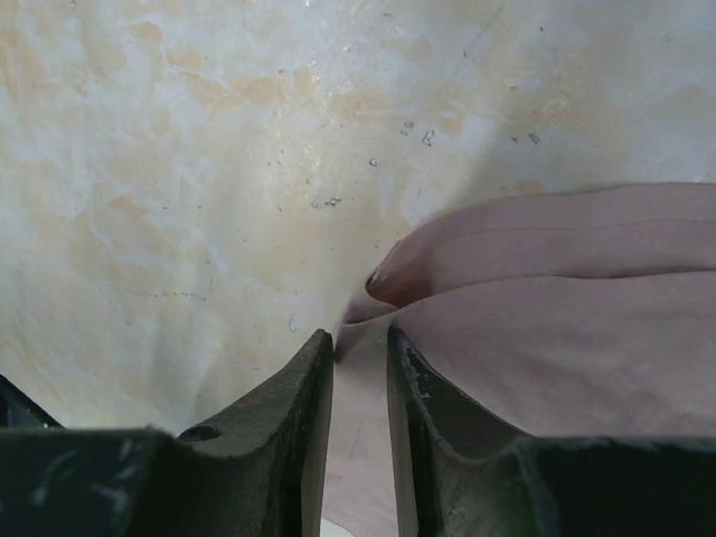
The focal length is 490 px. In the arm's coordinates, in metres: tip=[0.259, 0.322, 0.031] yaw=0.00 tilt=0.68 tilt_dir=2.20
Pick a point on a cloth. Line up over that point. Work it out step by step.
Cloth: at (628, 310)
Spot straight below the gripper: (372, 326)
Gap right in the picture ≈ 0.072 m
Gap up in the picture ≈ 0.018 m
Picture right, in the arm's axes = (cos(yaw), sin(yaw)) = (cos(0.00), sin(0.00)) = (1.000, 0.000)
Picture up, in the arm's axes = (-sin(yaw), cos(yaw)) = (0.000, 1.000)
Move = gap right × picture right + gap up × picture up = 0.072 × (1.000, 0.000) + 0.018 × (0.000, 1.000) = (0.072, 0.018) m
Goal = tip + move = (0.259, 0.322) + (0.072, 0.018) = (0.331, 0.340) m
Length of the move = √(0.072² + 0.018²) = 0.074 m
Lined up to begin with (within 0.02 m)? 0.074 ≥ 0.02, so no
